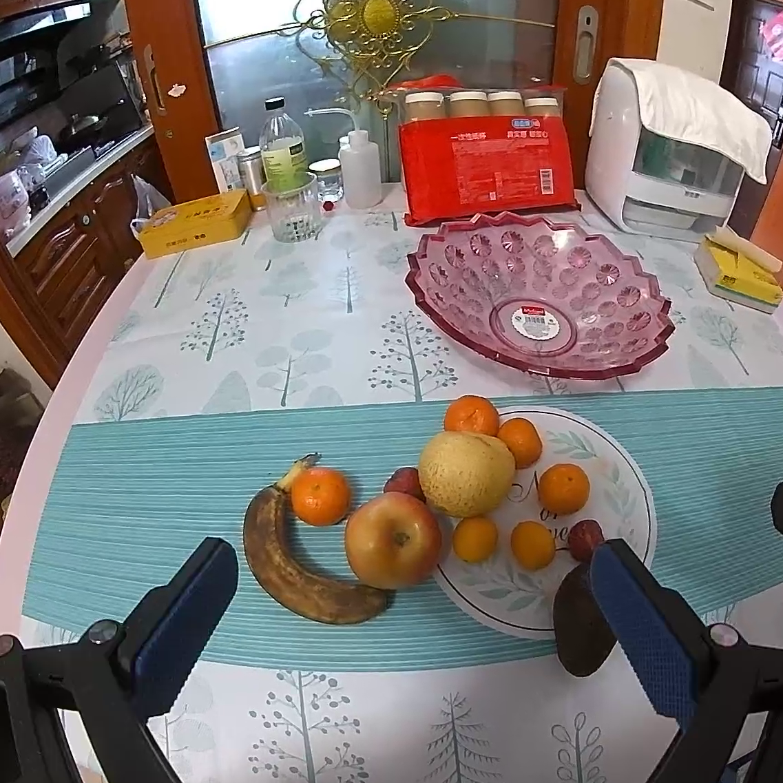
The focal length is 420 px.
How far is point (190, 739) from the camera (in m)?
0.21
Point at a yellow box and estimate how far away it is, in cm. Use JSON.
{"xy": [218, 218], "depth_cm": 55.2}
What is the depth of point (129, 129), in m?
1.33
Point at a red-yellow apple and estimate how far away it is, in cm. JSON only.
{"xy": [390, 538], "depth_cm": 25.9}
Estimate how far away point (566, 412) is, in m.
0.38
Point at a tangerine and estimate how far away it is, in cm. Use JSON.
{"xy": [321, 492], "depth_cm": 29.8}
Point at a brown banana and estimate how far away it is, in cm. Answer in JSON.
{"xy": [326, 600], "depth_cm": 25.9}
